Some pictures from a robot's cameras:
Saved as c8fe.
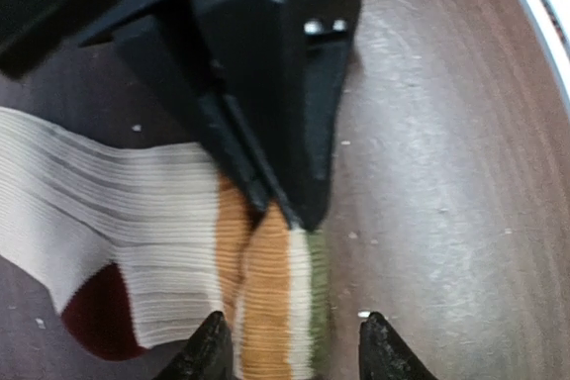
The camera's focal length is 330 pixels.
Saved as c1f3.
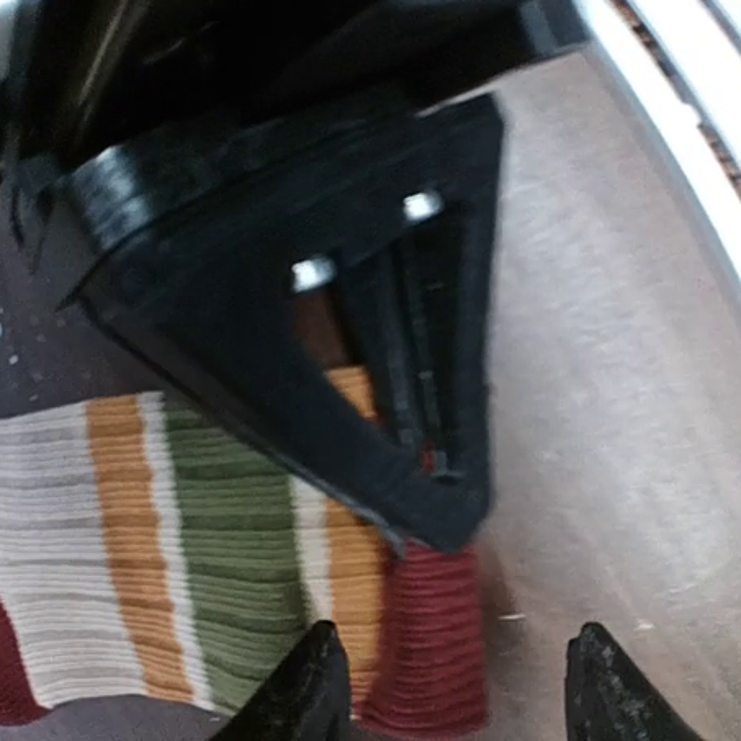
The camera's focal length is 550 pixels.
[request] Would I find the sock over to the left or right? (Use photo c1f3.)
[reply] left
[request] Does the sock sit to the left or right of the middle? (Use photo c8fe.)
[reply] left
